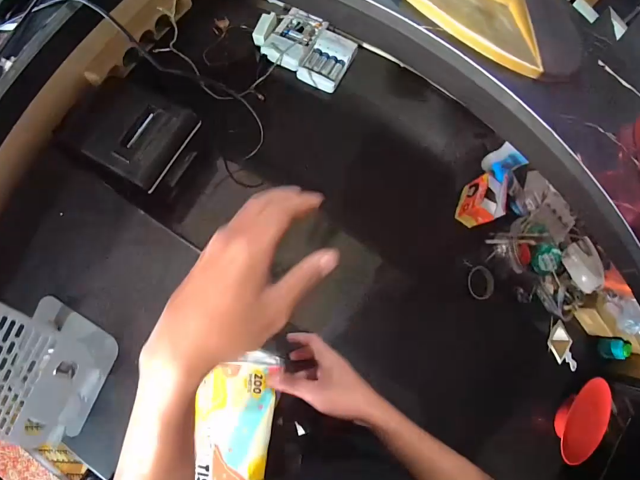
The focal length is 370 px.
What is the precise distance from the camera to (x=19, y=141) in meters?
0.40

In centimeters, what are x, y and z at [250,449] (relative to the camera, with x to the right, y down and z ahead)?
(-7.2, 24.5, 37.2)

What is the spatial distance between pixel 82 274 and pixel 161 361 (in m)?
0.27

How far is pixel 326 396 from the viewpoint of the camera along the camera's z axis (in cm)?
37.7

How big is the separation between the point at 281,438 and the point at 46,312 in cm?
36.0

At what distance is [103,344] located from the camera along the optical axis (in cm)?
34.9

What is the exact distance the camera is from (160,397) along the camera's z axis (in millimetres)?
199

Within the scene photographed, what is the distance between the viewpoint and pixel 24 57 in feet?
0.68

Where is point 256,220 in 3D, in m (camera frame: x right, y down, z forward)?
(-0.041, -0.013, 0.232)

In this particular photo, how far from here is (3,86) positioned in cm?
20.3

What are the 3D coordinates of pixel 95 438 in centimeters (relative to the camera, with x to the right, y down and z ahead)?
(-28.1, 25.7, 35.2)

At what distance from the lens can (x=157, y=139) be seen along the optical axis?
0.41m

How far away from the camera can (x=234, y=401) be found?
0.38 metres

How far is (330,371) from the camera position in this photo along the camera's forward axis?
15.62 inches
